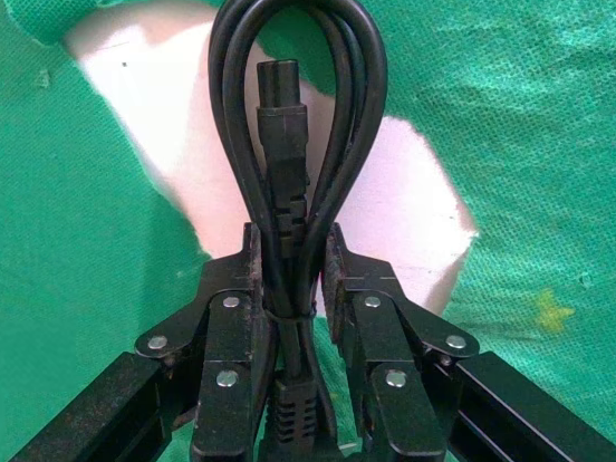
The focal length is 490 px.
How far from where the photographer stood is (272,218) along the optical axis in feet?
0.501

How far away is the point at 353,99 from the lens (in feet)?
0.471

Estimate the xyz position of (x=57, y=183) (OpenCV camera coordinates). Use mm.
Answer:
(-101, -19, 187)

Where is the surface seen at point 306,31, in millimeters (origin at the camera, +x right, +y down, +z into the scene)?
(-1, -62, 153)

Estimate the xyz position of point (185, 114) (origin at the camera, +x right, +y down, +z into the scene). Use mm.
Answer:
(-44, -42, 171)

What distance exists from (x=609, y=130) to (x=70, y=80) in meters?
0.183

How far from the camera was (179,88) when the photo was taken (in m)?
0.168

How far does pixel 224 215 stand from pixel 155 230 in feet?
0.099

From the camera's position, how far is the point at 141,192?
184mm

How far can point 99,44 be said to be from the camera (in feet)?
0.547

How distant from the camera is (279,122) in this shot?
0.472ft

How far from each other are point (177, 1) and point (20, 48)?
6.5 centimetres

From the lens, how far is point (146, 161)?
0.180 m

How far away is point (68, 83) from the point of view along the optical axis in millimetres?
173

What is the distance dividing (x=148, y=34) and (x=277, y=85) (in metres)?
0.056

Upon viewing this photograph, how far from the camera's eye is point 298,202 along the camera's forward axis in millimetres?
153
